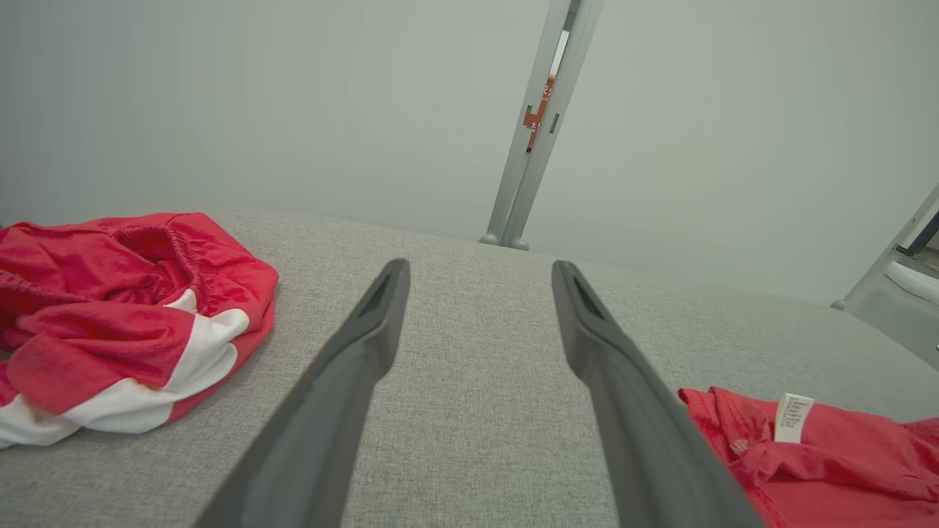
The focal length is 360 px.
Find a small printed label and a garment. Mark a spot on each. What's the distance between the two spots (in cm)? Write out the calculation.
Small printed label: pixel (794, 408), depth ~ 22.1 cm
Garment: pixel (138, 294), depth ~ 20.8 cm
Offset in the image plane ~ 41.3 cm
Depth offset = 22.1 - 20.8 = 1.3 cm
Distance = sqrt(offset in the image plane**2 + depth offset**2) = sqrt(41.3**2 + 1.3**2) = 41.3 cm
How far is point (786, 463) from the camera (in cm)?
20.4
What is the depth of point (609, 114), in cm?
65.1
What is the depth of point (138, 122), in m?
0.59
